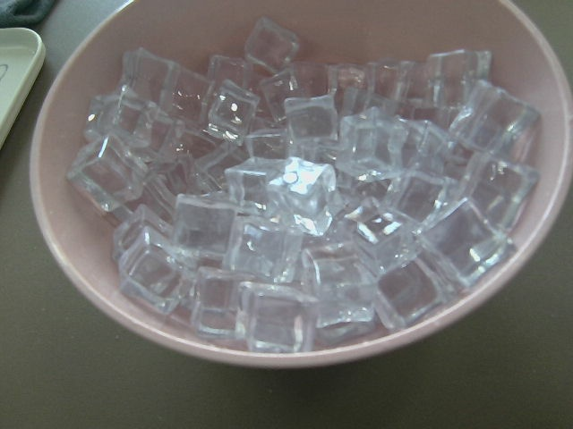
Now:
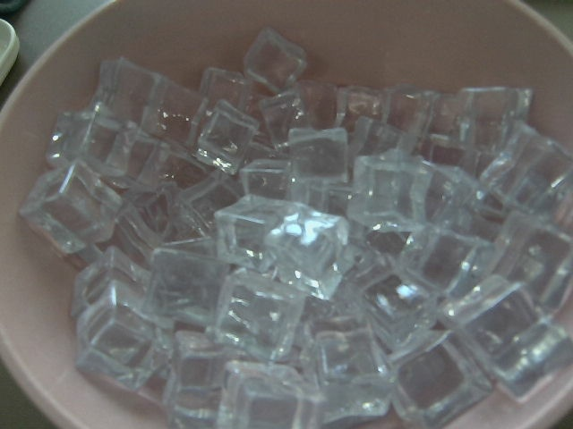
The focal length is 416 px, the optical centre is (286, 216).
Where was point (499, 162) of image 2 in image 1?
[463, 114]
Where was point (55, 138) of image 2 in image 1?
[89, 118]
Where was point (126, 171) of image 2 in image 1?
[150, 143]
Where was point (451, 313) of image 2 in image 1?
[419, 231]
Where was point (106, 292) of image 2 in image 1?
[140, 236]
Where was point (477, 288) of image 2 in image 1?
[442, 214]
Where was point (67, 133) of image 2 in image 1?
[99, 114]
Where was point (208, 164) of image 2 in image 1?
[217, 138]
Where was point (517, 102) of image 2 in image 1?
[477, 63]
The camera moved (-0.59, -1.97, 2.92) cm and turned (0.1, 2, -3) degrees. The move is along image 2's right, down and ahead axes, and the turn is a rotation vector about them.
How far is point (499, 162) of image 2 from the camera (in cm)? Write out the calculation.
Match in image 1: (463, 114)
Lens distortion: small
With the camera's turn undone = (463, 114) rotated by (-0.1, -2, 3) degrees = (451, 125)
Disparity in x = 451 - 499 = -48 px
Pixels from centre = 451 - 286 = 165 px
Depth = (focal length * move right - pixels from centre * move ahead) / disparity = (416 * (-0.59) - 165 * 2.92) / (-48) = (-245.44 - 481.8) / (-48) = -727.24 / (-48) = 15.2 cm
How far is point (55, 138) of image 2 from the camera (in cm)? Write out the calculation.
Match in image 1: (89, 118)
Lens distortion: small
With the camera's turn undone = (89, 118) rotated by (-0.1, -2, 3) degrees = (77, 106)
Disparity in y = 106 - 138 = -32 px
Pixels from centre = 106 - 216 = -110 px
Depth = (focal length * move down - pixels from centre * move ahead) / disparity = (416 * (-1.97) - (-110) * 2.92) / (-32) = (-819.52 - (-321.2)) / (-32) = -498.32 / (-32) = 15.6 cm
